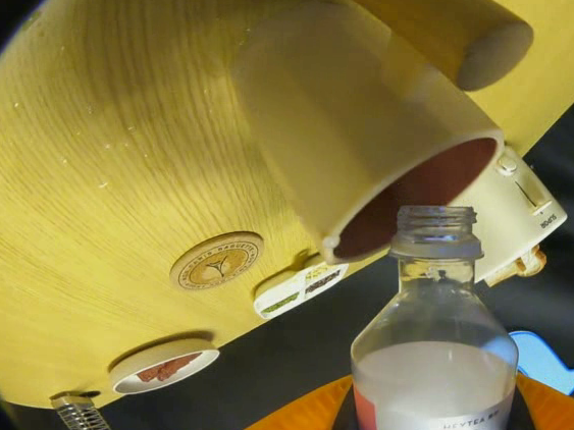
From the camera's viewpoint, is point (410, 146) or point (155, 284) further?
point (155, 284)

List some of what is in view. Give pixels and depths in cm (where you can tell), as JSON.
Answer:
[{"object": "wooden cylinder", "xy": [424, 10], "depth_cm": 5.8}, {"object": "cup", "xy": [359, 149], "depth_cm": 8.3}, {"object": "bottle", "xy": [433, 388], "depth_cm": 8.1}, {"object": "shallow white dish", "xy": [166, 367]}, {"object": "coaster", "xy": [217, 261], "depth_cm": 27.2}, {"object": "small flat card", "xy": [300, 288], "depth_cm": 42.8}]

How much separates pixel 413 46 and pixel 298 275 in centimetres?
34.4

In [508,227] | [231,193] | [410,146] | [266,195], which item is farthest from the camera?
[508,227]

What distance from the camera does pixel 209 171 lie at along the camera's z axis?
20.1 cm

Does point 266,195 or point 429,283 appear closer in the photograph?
point 429,283

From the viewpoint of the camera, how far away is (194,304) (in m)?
0.324

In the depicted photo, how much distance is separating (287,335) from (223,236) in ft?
1.699

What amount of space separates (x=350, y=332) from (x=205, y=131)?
0.637 metres

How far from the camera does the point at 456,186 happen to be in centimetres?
12.9

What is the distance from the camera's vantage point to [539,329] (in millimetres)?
622

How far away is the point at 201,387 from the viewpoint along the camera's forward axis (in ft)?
2.153

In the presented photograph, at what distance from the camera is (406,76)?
0.078 metres

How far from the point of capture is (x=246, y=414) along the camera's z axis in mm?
619

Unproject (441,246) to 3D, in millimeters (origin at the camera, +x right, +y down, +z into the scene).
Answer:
(47, 11, 94)

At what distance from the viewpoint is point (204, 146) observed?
183mm

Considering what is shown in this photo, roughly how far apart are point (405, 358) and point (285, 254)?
0.268 metres

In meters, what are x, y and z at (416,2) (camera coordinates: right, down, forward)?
(0.022, -0.058, 0.060)
